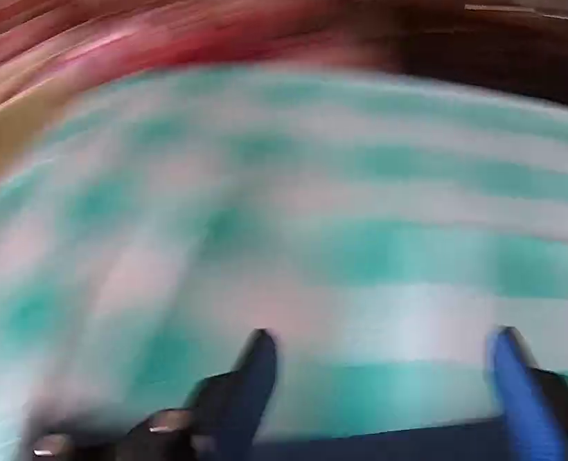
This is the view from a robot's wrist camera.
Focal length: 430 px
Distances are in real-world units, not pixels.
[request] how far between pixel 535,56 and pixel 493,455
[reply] roughly 1067 mm
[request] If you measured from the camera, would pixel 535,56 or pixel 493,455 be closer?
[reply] pixel 493,455
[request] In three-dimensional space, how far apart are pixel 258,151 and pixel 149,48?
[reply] roughly 404 mm
